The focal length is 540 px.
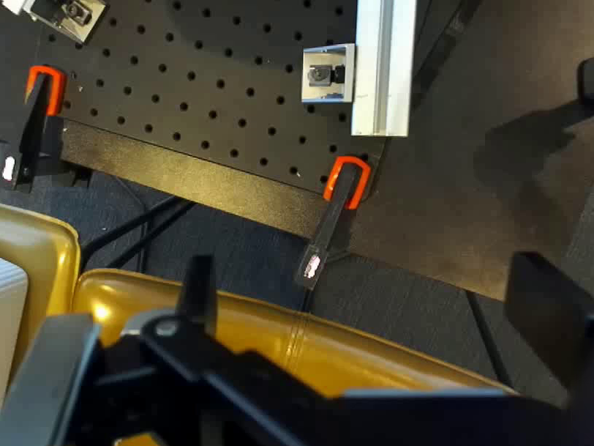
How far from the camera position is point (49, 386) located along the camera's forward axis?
9.5 centimetres

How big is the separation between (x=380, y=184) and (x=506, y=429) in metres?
0.325

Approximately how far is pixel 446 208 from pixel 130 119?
25.5 cm

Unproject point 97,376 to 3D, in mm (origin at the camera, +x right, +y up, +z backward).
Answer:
(-40, -31, -106)

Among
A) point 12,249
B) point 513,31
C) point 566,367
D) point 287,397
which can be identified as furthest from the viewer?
point 12,249

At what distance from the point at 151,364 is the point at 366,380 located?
40.3 centimetres

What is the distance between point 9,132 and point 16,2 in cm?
12.3

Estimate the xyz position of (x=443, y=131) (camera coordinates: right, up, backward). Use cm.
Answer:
(10.5, 6.6, -39.3)

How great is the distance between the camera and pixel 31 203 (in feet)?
4.186

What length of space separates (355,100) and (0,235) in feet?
1.293

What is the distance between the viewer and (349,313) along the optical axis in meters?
1.190

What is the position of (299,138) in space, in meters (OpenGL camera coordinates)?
(0.002, 0.064, -0.405)

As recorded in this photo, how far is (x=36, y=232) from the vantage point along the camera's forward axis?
0.523m

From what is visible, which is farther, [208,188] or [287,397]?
[208,188]

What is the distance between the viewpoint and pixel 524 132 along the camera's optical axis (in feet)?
1.266

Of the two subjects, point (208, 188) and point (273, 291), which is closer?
point (208, 188)

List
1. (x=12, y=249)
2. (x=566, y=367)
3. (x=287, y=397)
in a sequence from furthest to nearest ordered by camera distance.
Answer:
1. (x=12, y=249)
2. (x=566, y=367)
3. (x=287, y=397)

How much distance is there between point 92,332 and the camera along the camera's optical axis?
0.112 metres

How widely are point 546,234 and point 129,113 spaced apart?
1.080 ft

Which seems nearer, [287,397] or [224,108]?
[287,397]

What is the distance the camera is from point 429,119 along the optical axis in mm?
393

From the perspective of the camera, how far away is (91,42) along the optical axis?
42.2 centimetres

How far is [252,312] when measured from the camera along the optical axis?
49.5 centimetres
